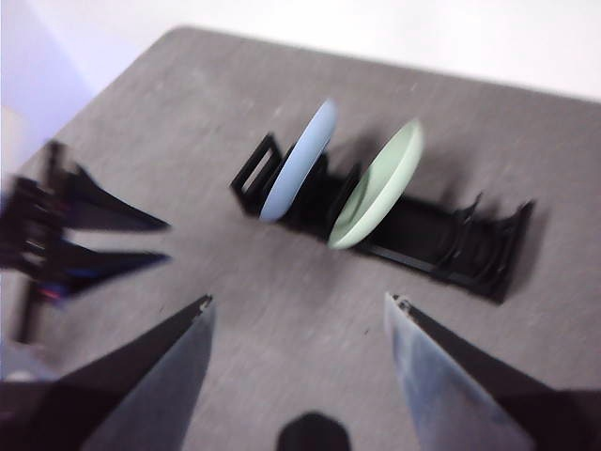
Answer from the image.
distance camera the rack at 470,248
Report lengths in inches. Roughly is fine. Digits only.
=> 23
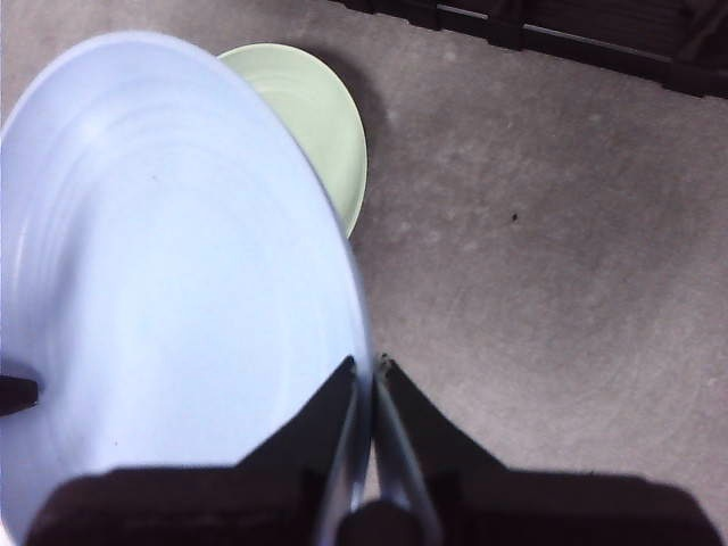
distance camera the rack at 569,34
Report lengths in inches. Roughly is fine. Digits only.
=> 12
